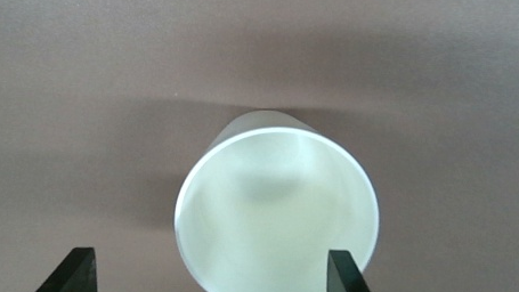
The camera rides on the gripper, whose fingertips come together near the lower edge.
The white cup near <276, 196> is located 8.8 cm from the end effector's fingertips.
